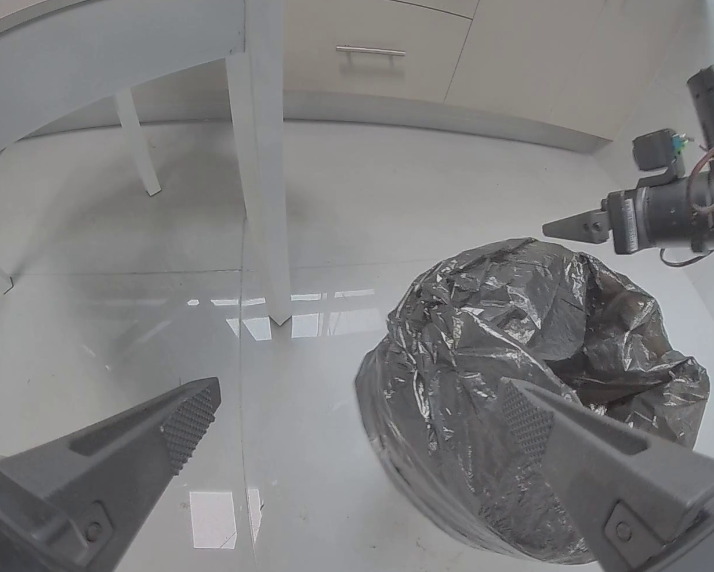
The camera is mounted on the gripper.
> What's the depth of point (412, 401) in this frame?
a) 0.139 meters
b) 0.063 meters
a
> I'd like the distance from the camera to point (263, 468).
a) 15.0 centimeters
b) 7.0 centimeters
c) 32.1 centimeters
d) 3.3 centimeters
c
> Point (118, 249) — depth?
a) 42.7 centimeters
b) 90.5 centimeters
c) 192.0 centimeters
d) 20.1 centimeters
a
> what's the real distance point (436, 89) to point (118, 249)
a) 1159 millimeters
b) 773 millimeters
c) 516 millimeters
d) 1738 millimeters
b
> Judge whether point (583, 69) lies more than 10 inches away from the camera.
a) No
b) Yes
b
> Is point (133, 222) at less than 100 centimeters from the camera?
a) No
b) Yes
b
